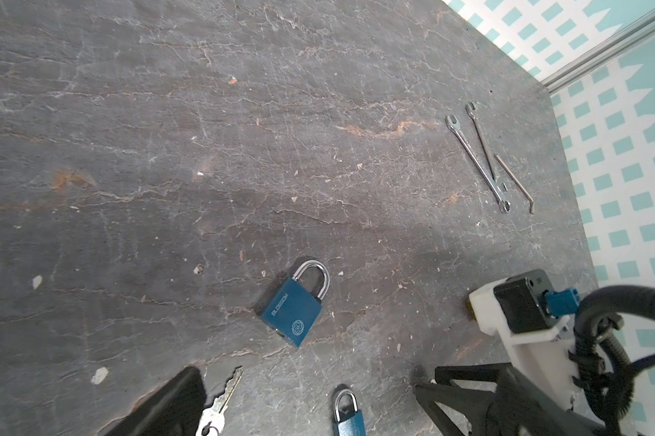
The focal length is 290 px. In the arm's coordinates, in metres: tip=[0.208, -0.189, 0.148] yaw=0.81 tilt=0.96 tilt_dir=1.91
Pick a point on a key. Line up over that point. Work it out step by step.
Key: at (213, 420)
Spot straight below the gripper: (235, 359)
Offset right in the image ≈ -0.010 m
Offset up in the image ≈ -0.033 m
Image right, in the arm's axes = (cos(yaw), sin(yaw)) = (cos(0.81), sin(0.81)) = (0.689, 0.724)
Image up, in the arm's axes = (-sin(yaw), cos(yaw)) = (-0.724, 0.689)
Move = offset right × image right + offset up × image up = -0.010 × (0.689, 0.724) + (-0.033) × (-0.724, 0.689) = (0.017, -0.030) m
New position = tip + move = (0.208, -0.189) + (0.017, -0.030) = (0.225, -0.219) m
Length of the move = √(0.017² + (-0.030)²) = 0.034 m
Lined up before the move (within 0.02 m)? 0.034 ≥ 0.02, so no
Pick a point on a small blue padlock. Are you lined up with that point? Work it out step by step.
Small blue padlock: at (291, 313)
Spot straight below the gripper: (235, 359)
Offset right in the image ≈ 0.033 m
Offset up in the image ≈ 0.029 m
Image right, in the arm's axes = (cos(yaw), sin(yaw)) = (cos(0.81), sin(0.81)) = (0.689, 0.724)
Image up, in the arm's axes = (-sin(yaw), cos(yaw)) = (-0.724, 0.689)
Move = offset right × image right + offset up × image up = 0.033 × (0.689, 0.724) + 0.029 × (-0.724, 0.689) = (0.002, 0.044) m
New position = tip + move = (0.208, -0.189) + (0.002, 0.044) = (0.210, -0.145) m
Length of the move = √(0.002² + 0.044²) = 0.044 m
Lined up (within 0.02 m)? 0.044 ≥ 0.02, so no
